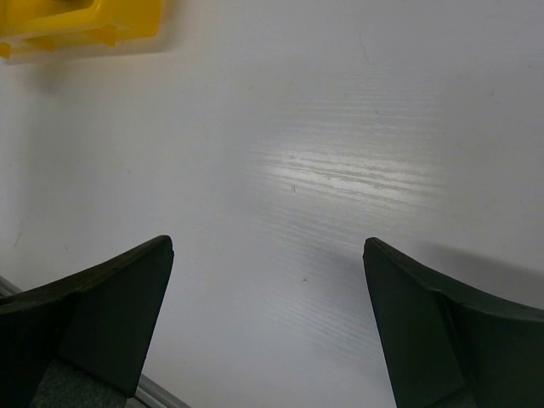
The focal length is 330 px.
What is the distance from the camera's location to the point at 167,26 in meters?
0.31

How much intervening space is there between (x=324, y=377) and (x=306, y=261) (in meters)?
0.08

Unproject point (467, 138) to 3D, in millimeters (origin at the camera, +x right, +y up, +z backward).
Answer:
(101, 34, -177)

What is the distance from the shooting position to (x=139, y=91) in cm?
32.3

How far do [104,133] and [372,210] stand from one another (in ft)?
0.97

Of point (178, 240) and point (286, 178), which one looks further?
point (178, 240)

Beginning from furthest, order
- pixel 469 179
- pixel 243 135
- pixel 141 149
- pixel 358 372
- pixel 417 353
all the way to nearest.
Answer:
pixel 141 149 > pixel 243 135 > pixel 358 372 > pixel 469 179 > pixel 417 353

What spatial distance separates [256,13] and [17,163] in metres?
0.41

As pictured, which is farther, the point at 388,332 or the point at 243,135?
the point at 243,135

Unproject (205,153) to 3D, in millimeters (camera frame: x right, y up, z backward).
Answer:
(-61, 40, -275)

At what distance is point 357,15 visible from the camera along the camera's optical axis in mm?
211

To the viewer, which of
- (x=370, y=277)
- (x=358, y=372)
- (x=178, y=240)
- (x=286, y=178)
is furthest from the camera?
(x=178, y=240)

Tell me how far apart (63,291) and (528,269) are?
0.19m

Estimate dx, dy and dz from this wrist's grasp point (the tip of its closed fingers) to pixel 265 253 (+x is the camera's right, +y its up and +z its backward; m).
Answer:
(-0.004, -0.018, -0.092)

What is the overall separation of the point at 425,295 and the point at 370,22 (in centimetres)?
18.3

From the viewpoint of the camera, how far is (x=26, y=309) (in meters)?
0.07

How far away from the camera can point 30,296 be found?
0.265ft

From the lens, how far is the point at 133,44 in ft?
1.08

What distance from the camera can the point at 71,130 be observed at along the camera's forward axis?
38.8 centimetres

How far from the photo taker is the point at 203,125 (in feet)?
0.91

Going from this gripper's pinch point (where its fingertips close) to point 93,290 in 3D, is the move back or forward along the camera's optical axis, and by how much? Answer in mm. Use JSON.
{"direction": "back", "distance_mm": 62}

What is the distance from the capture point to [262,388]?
0.24 meters

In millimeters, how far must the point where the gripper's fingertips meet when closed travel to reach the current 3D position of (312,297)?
89

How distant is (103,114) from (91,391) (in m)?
0.33

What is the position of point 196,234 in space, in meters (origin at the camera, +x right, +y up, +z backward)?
(-0.069, -0.027, -0.278)

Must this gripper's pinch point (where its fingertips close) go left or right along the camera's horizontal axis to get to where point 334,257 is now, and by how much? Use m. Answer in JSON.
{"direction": "right", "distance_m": 0.041}
